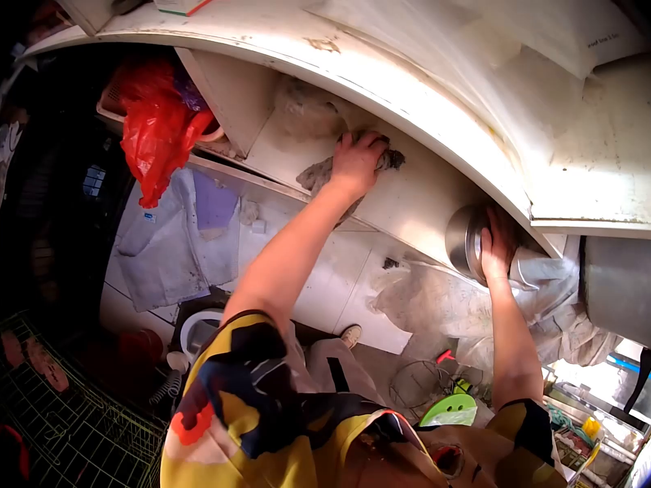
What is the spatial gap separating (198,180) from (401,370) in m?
1.49

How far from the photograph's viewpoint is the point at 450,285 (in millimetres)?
605

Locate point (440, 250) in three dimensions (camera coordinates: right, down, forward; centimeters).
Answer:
(27.0, 1.3, 54.8)

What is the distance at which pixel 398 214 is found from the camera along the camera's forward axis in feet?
1.74

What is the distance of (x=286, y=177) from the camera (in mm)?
489

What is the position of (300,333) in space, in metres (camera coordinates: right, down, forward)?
(-0.134, 0.459, 1.237)

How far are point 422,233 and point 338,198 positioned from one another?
26.5cm

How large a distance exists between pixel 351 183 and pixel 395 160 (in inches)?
4.36

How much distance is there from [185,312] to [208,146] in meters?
0.97

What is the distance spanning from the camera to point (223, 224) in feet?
3.65

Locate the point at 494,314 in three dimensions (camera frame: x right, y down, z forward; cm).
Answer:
(31.5, 12.9, 37.6)

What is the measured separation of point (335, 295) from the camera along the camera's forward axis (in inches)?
48.79

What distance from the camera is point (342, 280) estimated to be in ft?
4.09

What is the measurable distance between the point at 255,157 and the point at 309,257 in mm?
273

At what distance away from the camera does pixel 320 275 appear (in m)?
1.24

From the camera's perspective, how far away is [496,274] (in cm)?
41.3

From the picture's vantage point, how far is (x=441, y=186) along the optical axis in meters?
0.53
